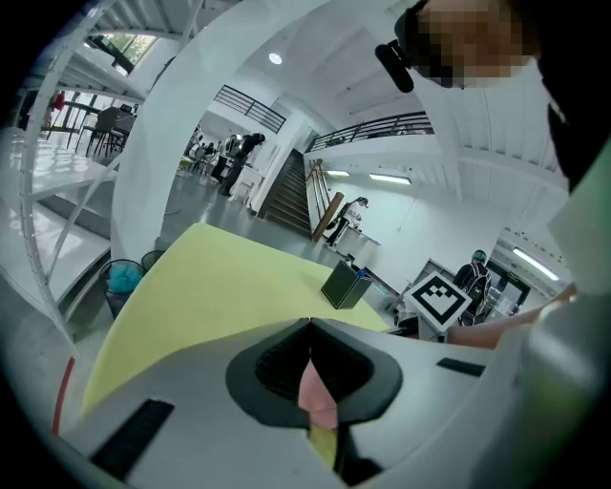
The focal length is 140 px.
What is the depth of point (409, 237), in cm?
284.9
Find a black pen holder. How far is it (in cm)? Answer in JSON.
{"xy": [345, 284], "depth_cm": 38.8}
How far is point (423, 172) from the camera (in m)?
2.446
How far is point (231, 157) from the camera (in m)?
2.636
